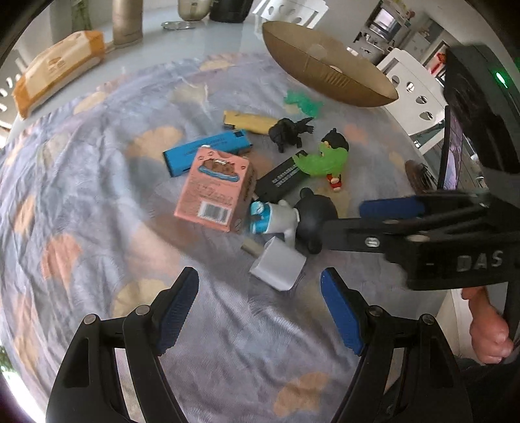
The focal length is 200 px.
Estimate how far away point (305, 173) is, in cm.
18.0
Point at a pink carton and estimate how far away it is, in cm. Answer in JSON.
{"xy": [213, 189], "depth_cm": 13.6}
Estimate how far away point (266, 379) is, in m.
0.12
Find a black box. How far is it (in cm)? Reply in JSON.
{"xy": [282, 178], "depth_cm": 17.0}
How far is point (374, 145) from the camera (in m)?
0.26
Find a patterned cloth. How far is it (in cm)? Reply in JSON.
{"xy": [97, 227], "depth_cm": 12.1}
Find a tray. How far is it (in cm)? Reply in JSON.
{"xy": [328, 75], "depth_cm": 19.0}
